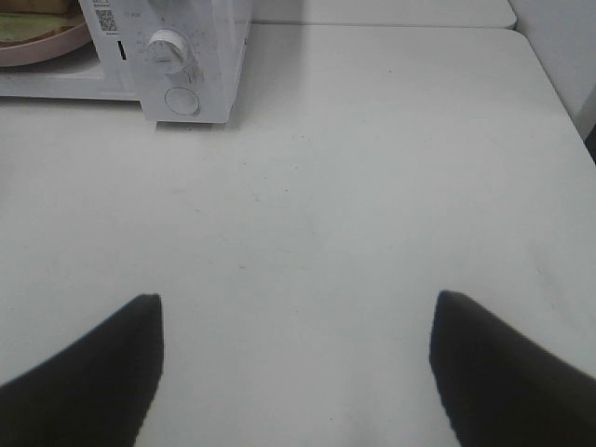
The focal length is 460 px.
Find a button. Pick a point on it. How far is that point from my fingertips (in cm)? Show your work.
Where the fingertips would meet: pixel (298, 326), depth ~ 12.0 cm
Button: pixel (182, 101), depth ~ 49.8 cm
Ahead = object depth - fingertip depth = 49.8 - 12.0 = 37.8 cm
Right of the fingertips ~ -12.4 cm
Down from the fingertips ~ -14.2 cm
Total distance = sqrt(ahead**2 + right**2 + down**2) = sqrt(37.8**2 + (-12.4)**2 + (-14.2)**2) = 42.2 cm
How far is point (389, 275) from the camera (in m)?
0.41
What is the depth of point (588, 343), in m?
0.38
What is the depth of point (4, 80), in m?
0.52
